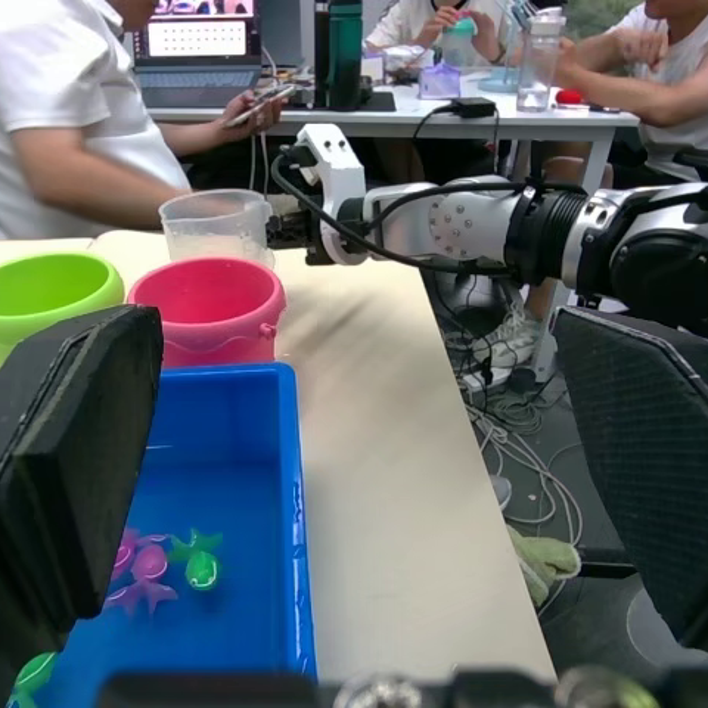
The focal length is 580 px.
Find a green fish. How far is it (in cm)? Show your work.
Pixel: (201, 561)
Opposite edges: (168, 558), (218, 562)
Span in pixels = sqrt((218 - 168)^2 + (562 - 558)^2) = 50 px
Actual span ≈ 2.6 cm
Depth = focal length * actual span / span in pixels = 580 * 2.6 / 50 = 30.2 cm
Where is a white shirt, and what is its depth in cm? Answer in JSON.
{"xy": [40, 62], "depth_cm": 75.6}
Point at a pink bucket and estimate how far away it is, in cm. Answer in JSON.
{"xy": [220, 306], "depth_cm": 42.2}
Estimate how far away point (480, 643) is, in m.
0.268
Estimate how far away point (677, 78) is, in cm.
115.5
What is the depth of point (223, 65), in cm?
141.5
